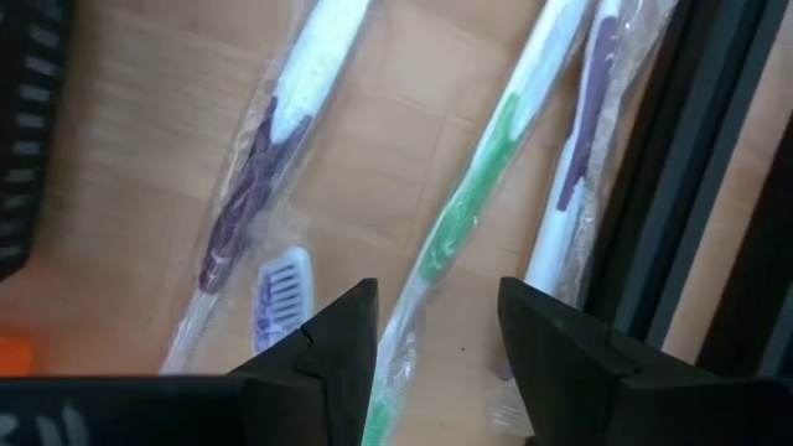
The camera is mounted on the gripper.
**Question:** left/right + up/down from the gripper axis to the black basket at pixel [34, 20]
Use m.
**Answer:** 0.094 to the left, 0.067 up

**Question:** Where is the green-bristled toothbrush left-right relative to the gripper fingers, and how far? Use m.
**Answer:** 0.033 to the right

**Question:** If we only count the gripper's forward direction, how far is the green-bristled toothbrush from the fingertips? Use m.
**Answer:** 0.034

